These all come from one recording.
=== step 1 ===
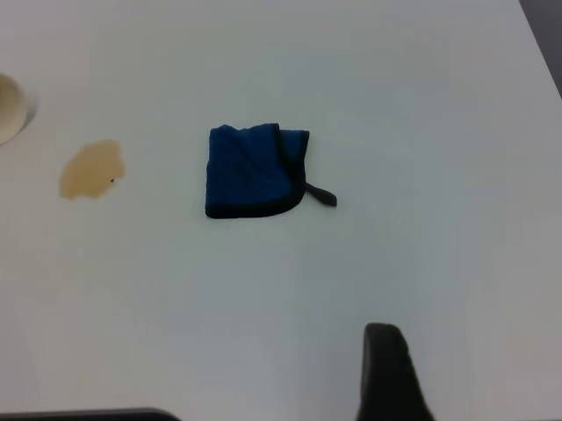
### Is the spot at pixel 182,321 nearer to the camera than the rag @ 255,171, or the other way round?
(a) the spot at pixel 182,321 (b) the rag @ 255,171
a

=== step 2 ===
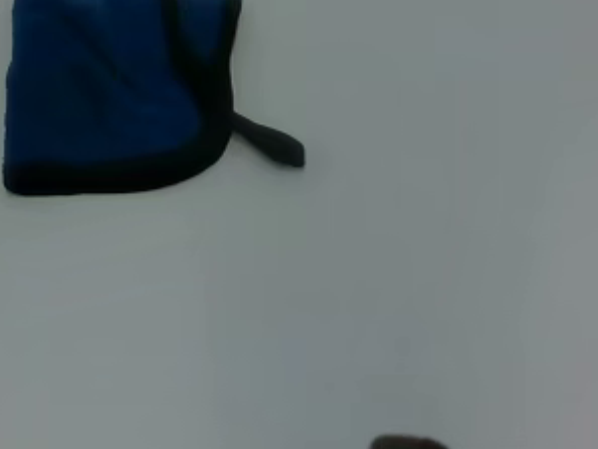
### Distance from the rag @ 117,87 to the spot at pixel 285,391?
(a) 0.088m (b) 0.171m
b

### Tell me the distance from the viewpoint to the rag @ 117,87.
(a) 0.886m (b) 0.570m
b

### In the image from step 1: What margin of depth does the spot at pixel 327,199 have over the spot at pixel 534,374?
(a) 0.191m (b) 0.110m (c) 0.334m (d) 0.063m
b

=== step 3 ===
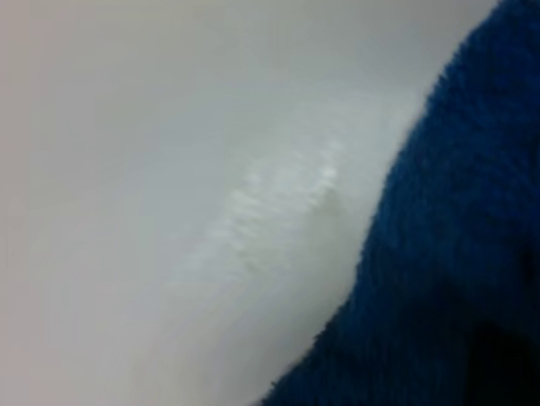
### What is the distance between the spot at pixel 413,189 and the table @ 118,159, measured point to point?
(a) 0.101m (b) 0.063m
b

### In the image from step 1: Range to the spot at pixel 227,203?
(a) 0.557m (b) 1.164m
a

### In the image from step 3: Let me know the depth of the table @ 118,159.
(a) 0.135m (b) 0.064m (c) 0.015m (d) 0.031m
a

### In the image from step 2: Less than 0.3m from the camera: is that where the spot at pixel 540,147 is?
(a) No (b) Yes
a

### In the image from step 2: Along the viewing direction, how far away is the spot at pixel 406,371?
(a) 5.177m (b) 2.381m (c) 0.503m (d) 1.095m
c

